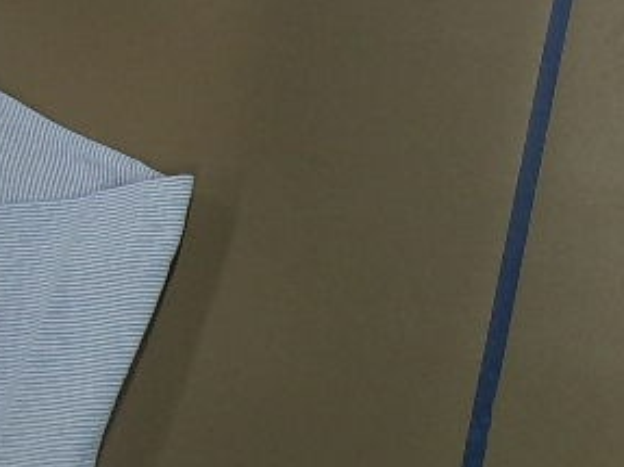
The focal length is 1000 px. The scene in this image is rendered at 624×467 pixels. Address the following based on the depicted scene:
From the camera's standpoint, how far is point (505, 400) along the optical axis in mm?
467

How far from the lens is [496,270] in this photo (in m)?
0.490

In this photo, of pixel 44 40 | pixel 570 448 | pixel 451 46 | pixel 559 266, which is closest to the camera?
pixel 570 448

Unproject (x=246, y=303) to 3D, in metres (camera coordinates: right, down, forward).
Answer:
(-0.032, 0.034, 0.503)

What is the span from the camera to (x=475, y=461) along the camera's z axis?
0.460 m

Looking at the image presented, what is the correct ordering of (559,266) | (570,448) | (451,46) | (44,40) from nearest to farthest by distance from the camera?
1. (570,448)
2. (559,266)
3. (451,46)
4. (44,40)

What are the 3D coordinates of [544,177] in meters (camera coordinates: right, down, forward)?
(0.118, -0.029, 0.503)

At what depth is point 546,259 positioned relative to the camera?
1.601ft

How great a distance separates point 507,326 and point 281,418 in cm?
11.7

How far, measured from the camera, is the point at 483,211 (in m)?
0.501

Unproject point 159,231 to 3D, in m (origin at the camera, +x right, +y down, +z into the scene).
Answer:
(-0.074, -0.001, 0.516)

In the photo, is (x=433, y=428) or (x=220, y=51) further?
(x=220, y=51)

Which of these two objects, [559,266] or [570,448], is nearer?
[570,448]

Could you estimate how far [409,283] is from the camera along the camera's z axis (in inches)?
19.45

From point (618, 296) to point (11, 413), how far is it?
0.296 metres

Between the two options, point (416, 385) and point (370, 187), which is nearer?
point (416, 385)

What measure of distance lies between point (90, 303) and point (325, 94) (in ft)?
0.521

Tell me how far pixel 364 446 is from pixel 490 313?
8.8 centimetres

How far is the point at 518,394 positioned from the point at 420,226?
0.098m

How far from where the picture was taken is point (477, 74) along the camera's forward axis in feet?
1.732

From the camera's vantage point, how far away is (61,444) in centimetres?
48.5

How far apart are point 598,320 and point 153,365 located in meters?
0.218

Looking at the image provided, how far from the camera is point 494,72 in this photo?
52.7 cm
